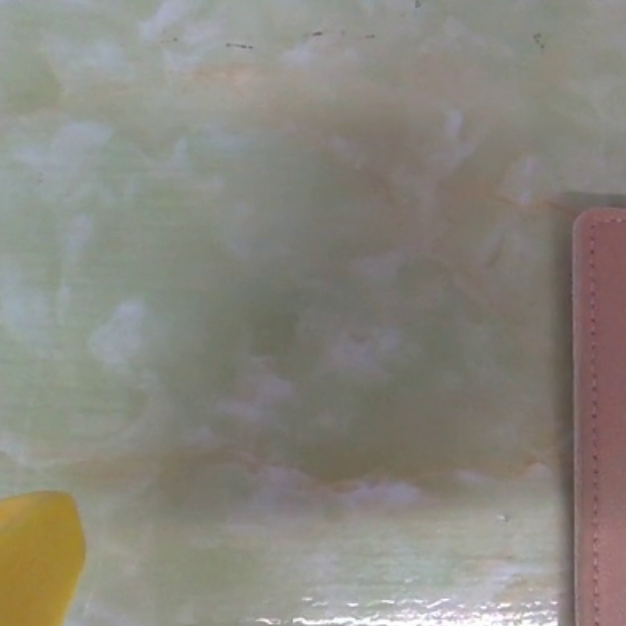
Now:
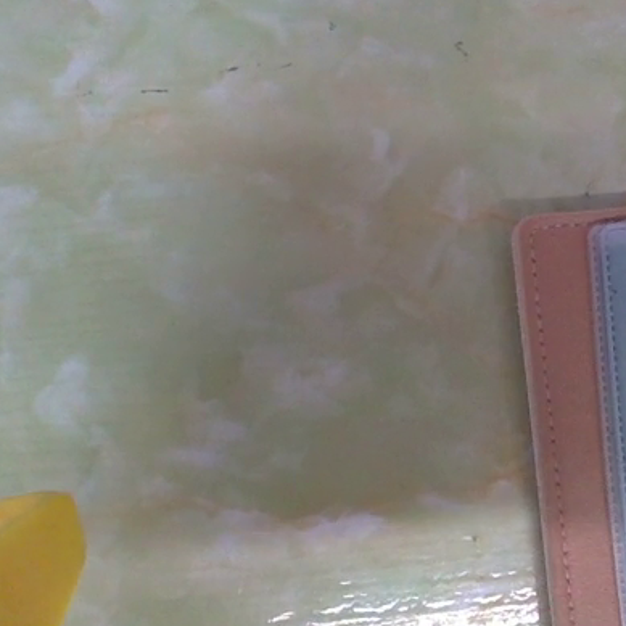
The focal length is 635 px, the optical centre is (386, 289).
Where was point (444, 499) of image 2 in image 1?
[481, 477]
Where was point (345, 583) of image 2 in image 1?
[377, 550]
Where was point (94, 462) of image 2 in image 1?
[141, 405]
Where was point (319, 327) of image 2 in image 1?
[376, 295]
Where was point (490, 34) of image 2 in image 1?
[567, 30]
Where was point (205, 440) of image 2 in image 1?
[253, 394]
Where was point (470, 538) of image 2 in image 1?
[503, 517]
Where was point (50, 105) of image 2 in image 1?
[135, 47]
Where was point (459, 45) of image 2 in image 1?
[537, 37]
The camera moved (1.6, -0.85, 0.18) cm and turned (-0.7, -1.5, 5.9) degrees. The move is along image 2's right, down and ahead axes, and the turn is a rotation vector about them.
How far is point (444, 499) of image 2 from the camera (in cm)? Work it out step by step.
Same point in image 1: (481, 477)
Lens distortion: small
Without the rotation = (481, 477) rotated by (0.7, 1.5, -5.9) degrees = (516, 458)
Disparity in x = 516 - 444 = 72 px
Pixels from centre = 516 - 386 = 130 px
Depth = (focal length × move right - pixels from centre × move ahead) / disparity = (635 × 1.6 - 130 × 0.18) / 72 = (1016 - 23.4) / 72 = 992.6 / 72 = 13.8 cm
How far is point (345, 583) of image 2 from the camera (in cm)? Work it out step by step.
Same point in image 1: (377, 550)
Lens distortion: small
Without the rotation = (377, 550) rotated by (0.7, 1.5, -5.9) degrees = (420, 540)
Disparity in x = 420 - 345 = 75 px
Pixels from centre = 420 - 386 = 34 px
Depth = (focal length × move right - pixels from centre × move ahead) / disparity = (635 × 1.6 - 34 × 0.18) / 75 = (1016 - 6.12) / 75 = 1009.88 / 75 = 13.5 cm
